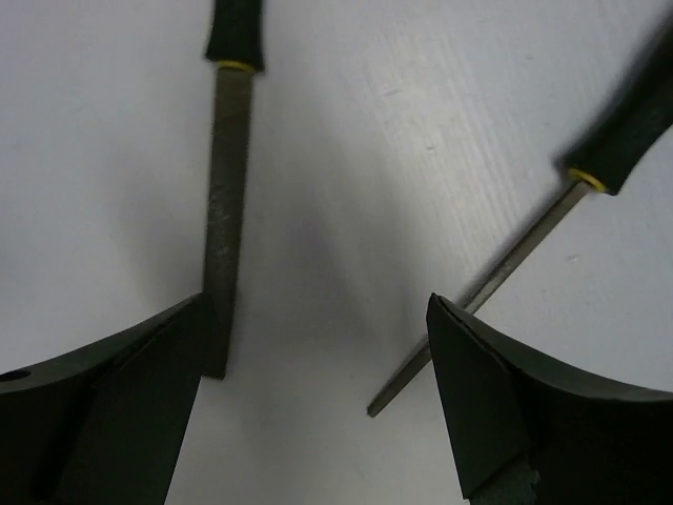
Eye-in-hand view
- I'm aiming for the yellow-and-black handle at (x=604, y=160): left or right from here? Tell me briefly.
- To line up with the yellow-and-black handle at (x=604, y=160), the gripper must shift right.
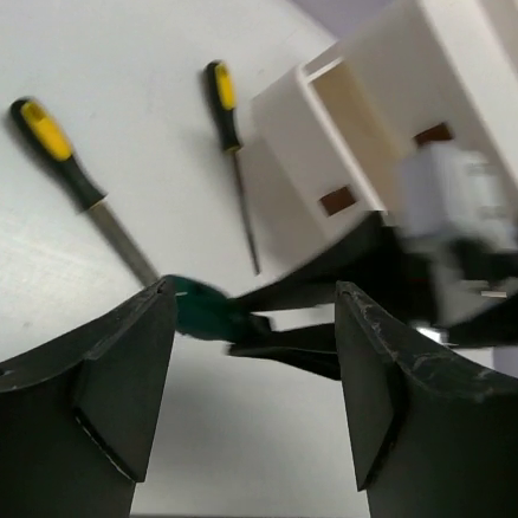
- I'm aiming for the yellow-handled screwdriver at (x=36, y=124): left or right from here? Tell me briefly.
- To line up with the yellow-handled screwdriver at (x=36, y=124), the gripper must shift left.
